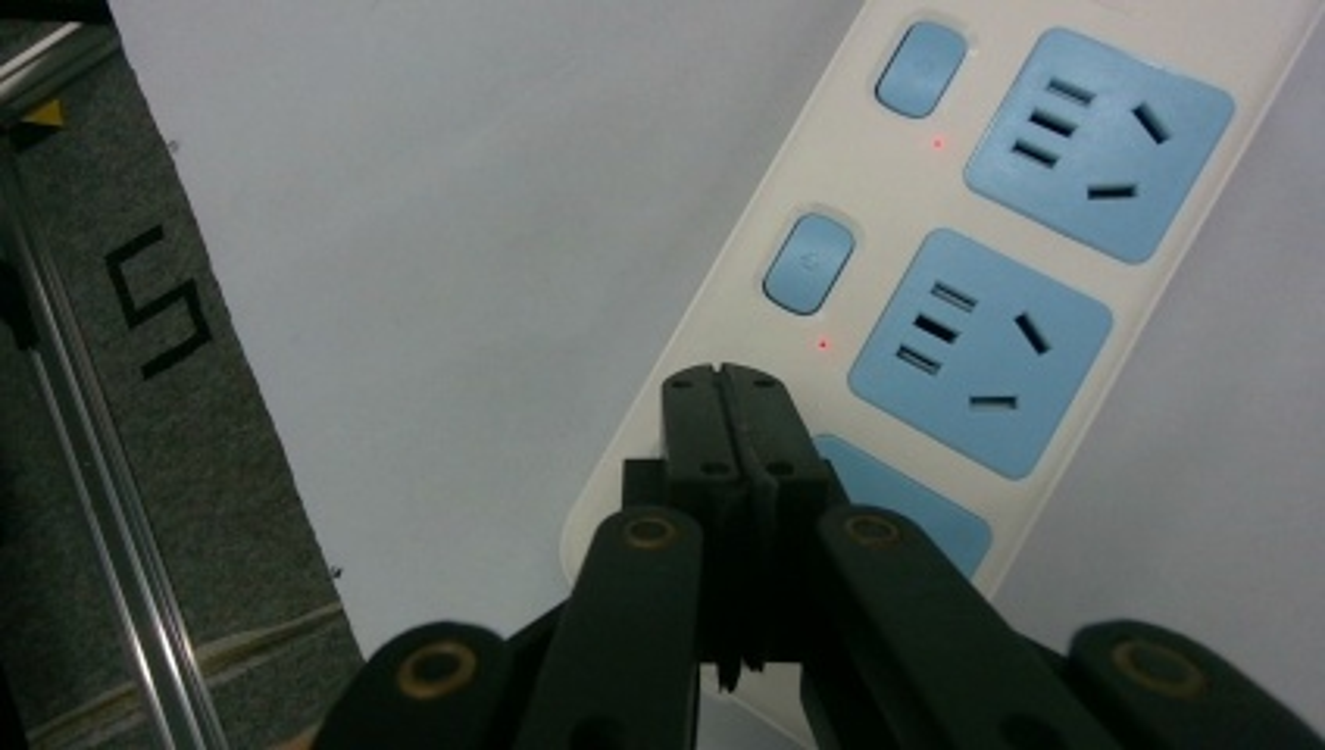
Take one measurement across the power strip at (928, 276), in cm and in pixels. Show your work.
Actual size ≈ 6.9 cm
Edges: (764, 184), (1112, 381)
Size in the image = √((1112 - 764)² + (381 - 184)²) = 400 px
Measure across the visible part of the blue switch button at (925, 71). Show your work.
Actual size ≈ 1.1 cm
Edges: (894, 53), (946, 83)
Size in the image = √((946 - 894)² + (83 - 53)²) = 60 px
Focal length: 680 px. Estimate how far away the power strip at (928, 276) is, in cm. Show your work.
Depth = focal length · actual size / size in the image = 680 · 6.9 / 400 = 11.7 cm
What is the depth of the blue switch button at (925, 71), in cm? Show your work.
Depth = focal length · actual size / size in the image = 680 · 1.1 / 60 = 12.5 cm
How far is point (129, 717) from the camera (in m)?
0.94
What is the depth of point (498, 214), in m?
0.17
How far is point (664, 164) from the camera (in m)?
0.16
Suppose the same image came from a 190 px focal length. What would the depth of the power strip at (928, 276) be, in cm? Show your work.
Depth = focal length · actual size / size in the image = 190 · 6.9 / 400 = 3.3 cm
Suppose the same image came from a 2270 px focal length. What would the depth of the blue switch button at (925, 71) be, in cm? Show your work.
Depth = focal length · actual size / size in the image = 2270 · 1.1 / 60 = 41.6 cm
